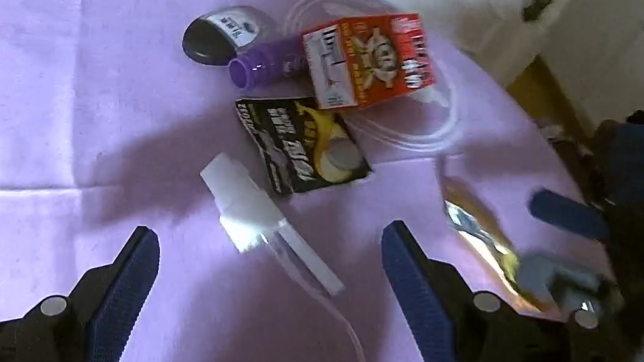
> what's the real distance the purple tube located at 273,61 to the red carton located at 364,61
About 5 centimeters, straight-line.
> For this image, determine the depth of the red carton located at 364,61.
It's 19 centimeters away.
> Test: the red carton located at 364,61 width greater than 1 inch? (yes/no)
yes
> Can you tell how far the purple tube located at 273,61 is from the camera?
21 centimeters, roughly.
